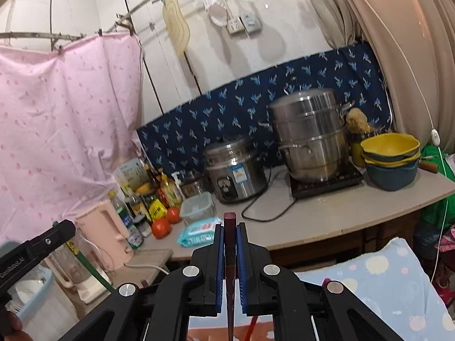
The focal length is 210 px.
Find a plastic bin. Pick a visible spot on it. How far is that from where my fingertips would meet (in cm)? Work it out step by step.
Where the fingertips would meet: pixel (231, 236), depth ~ 12.9 cm
Plastic bin: pixel (199, 207), depth ~ 83.4 cm
Ahead = object depth - fingertip depth = 83.4 - 12.9 = 70.5 cm
Right of the fingertips ~ -12.5 cm
Down from the fingertips ~ 7.7 cm
Distance = sqrt(ahead**2 + right**2 + down**2) = sqrt(70.5**2 + (-12.5)**2 + 7.7**2) = 72.0 cm
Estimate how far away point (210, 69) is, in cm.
107.1
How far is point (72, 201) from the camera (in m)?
0.709
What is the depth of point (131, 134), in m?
1.153
